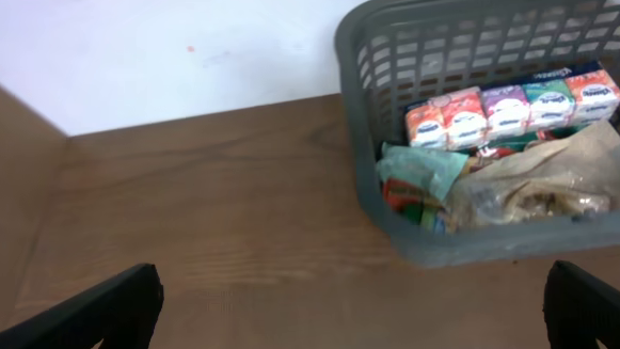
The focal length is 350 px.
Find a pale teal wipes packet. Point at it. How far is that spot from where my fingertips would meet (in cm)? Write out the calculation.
Where the fingertips would meet: pixel (320, 284), depth ≈ 9.5 cm
Pale teal wipes packet: pixel (425, 167), depth ≈ 50.0 cm
Ahead = object depth - fingertip depth = 50.0 - 9.5 = 40.5 cm
Right of the fingertips ≈ 14.6 cm
Down from the fingertips ≈ -2.6 cm
Total distance = √(ahead² + right² + down²) = √(40.5² + 14.6² + (-2.6)²) = 43.1 cm
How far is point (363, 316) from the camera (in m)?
0.500
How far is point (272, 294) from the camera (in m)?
0.532
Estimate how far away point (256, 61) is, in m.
0.620
